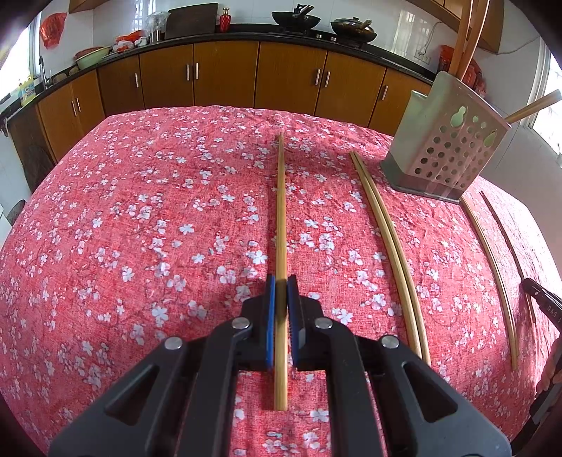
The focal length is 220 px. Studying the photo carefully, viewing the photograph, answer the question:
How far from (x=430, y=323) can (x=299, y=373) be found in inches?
4.10

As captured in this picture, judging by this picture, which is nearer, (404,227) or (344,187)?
(404,227)

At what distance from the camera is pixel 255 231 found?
155 millimetres

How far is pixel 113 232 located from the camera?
0.136 m

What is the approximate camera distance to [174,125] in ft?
0.815

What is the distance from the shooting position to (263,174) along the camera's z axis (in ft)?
0.649

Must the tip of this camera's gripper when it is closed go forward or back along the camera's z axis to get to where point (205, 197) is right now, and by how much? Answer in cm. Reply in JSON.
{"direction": "forward", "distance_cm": 4.1}

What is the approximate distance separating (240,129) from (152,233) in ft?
0.574

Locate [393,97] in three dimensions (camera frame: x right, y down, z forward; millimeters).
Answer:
(735, -853, 1065)

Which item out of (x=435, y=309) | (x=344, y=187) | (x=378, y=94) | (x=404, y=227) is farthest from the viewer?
(x=378, y=94)

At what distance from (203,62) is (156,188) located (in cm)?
123.1

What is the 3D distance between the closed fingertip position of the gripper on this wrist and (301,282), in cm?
1.4

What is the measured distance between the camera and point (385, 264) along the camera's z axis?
151mm

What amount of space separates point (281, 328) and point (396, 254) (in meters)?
0.106

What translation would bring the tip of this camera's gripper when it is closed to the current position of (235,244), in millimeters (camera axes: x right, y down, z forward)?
(-30, -24, 15)

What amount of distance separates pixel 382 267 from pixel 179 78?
142.5cm

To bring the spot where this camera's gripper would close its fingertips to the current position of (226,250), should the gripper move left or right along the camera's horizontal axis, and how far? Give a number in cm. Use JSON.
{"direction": "left", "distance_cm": 3.6}

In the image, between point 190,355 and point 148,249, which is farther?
point 148,249

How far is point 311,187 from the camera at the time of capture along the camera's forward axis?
0.195 meters

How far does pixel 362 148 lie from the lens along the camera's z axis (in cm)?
26.4

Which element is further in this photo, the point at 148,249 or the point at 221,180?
the point at 221,180

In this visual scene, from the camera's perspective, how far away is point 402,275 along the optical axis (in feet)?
0.458

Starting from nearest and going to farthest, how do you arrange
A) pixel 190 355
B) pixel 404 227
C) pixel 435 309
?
pixel 190 355 < pixel 435 309 < pixel 404 227

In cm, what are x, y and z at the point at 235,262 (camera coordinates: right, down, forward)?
(-2.9, 2.1, 13.7)

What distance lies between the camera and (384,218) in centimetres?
17.5

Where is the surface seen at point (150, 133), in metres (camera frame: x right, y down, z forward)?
(-0.175, -0.129, 0.233)

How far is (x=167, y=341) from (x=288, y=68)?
132.7 cm
